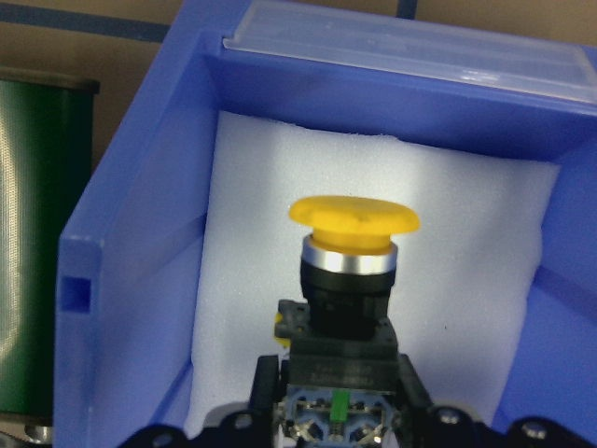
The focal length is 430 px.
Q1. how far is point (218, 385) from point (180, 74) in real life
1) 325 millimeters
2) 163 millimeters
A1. 2)

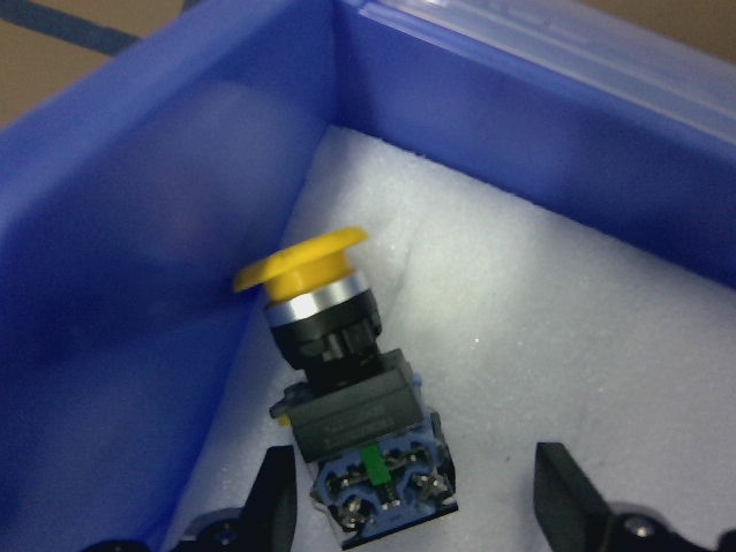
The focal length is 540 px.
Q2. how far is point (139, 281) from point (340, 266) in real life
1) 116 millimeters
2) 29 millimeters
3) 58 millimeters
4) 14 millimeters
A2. 3)

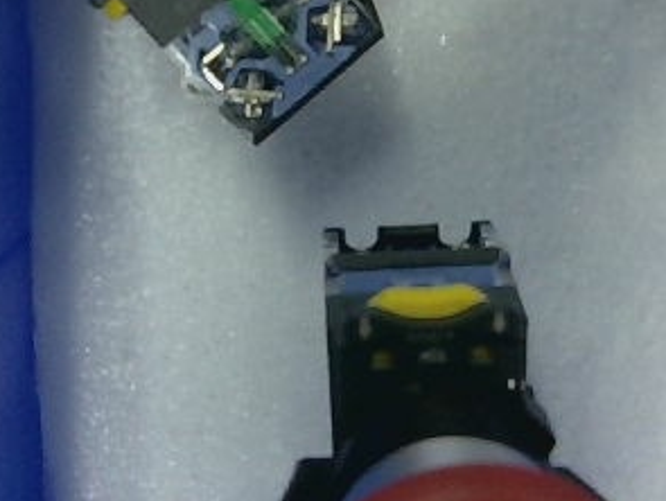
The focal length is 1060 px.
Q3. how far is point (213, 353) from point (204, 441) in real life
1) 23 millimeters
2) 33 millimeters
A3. 1)

